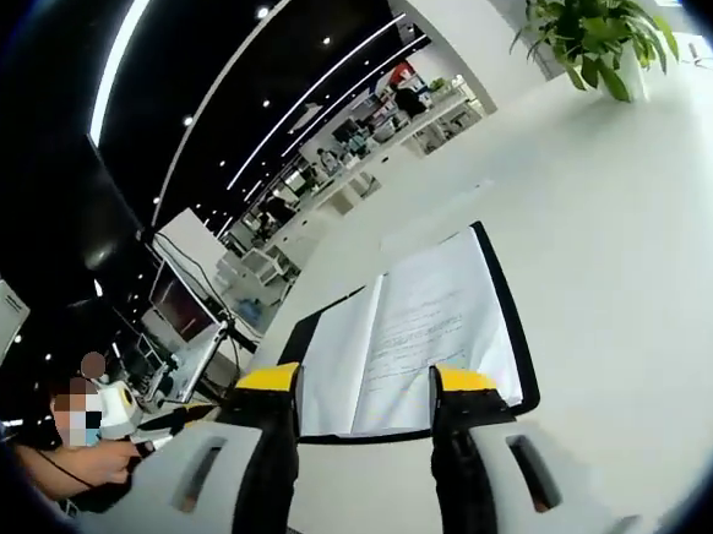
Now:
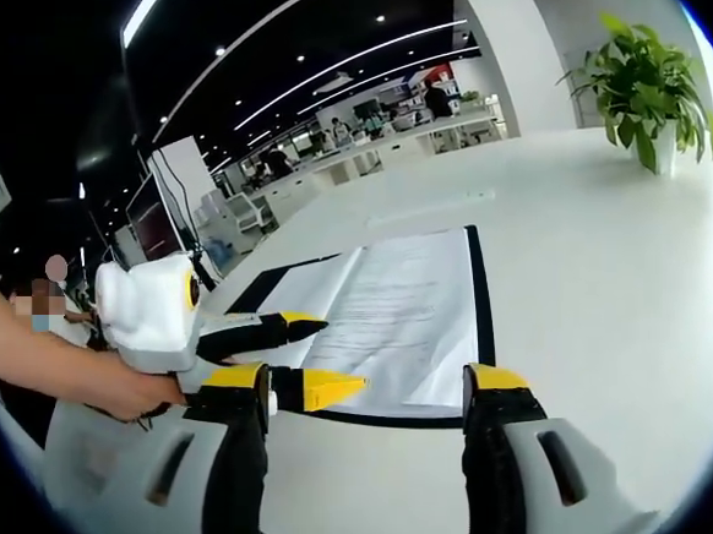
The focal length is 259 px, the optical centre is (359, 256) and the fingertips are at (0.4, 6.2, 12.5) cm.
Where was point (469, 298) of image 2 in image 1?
[492, 297]
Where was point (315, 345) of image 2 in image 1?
[365, 380]
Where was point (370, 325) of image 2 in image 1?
[409, 348]
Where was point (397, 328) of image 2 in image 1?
[434, 344]
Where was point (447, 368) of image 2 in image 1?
[487, 368]
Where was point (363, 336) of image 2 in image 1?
[405, 360]
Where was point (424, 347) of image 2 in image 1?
[461, 355]
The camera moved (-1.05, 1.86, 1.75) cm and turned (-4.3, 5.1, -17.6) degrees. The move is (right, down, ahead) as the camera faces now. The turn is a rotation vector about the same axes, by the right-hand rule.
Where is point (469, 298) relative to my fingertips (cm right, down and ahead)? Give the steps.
Same point in image 1: (492, 297)
Lens distortion: too large to triangulate
Estimated depth ≈ 25.6 cm
Right of the camera ≈ 11.7 cm
Down from the camera ≈ 4.5 cm
From the fingertips = (right, down, depth) - fingertips = (11.7, 4.5, 25.6) - (0.4, 6.2, 12.5) = (11.3, -1.7, 13.1) cm
Between the fingers? no
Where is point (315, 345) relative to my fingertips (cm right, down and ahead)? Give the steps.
Same point in image 1: (365, 380)
Lens distortion: small
Corrected for the turn = (365, 380) rotated by (4.3, -5.1, 17.6) degrees = (308, 351)
Shift in x = 308 - 315 = -7 px, too small to triangulate
Estimated depth ≈ 28.6 cm
Right of the camera ≈ -5.2 cm
Down from the camera ≈ 10.5 cm
From the fingertips = (right, down, depth) - fingertips = (-5.2, 10.5, 28.6) - (0.4, 6.2, 12.5) = (-5.6, 4.3, 16.1) cm
Between the fingers? no
